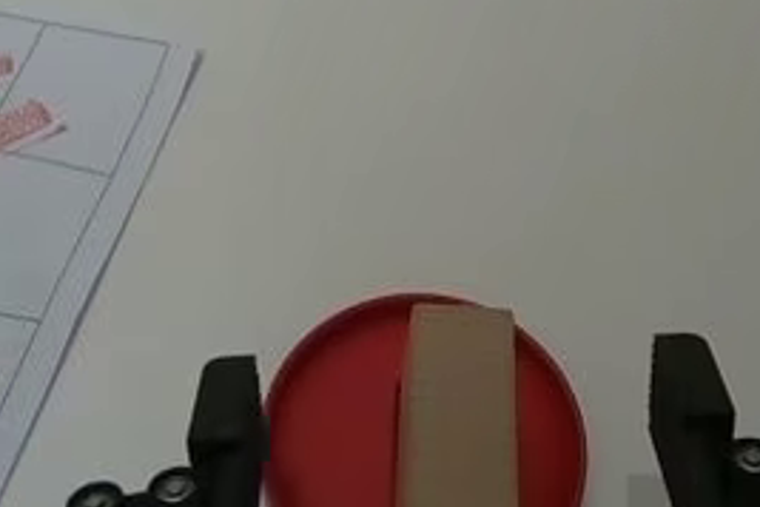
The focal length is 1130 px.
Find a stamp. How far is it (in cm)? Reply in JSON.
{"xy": [456, 482], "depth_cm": 18.2}
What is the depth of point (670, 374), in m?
0.163
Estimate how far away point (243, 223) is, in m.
0.256
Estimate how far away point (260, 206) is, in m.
0.259
